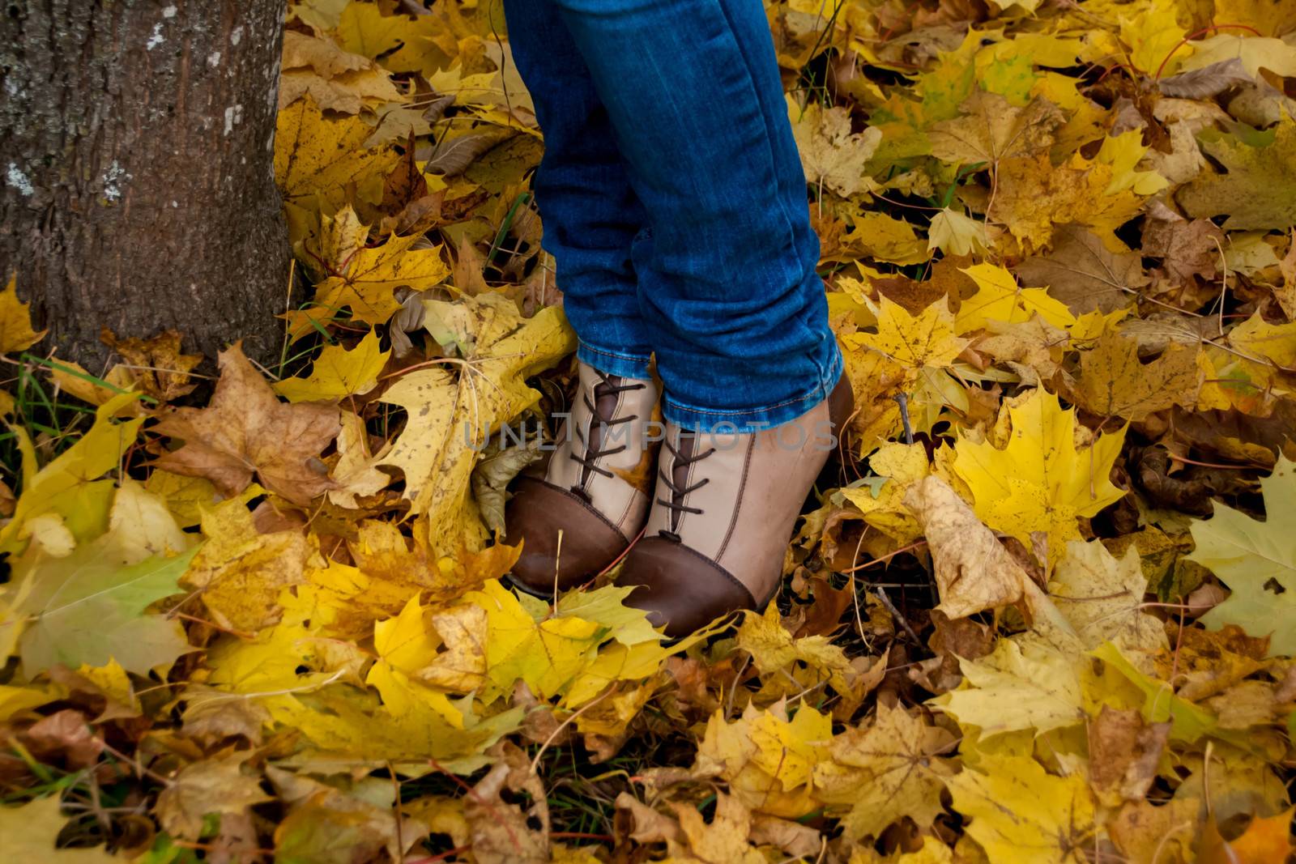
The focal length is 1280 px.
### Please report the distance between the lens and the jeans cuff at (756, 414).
32.3 in.

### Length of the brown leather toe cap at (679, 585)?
3.6 in.

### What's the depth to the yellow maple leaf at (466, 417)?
33.7 in.

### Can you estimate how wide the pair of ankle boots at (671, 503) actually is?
8.1 in.

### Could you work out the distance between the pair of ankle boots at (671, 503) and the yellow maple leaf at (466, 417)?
5.8 in.

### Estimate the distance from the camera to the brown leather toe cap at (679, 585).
32.9 in.

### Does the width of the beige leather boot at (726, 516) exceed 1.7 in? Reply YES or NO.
YES.

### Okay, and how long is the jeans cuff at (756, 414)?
4.4 in.

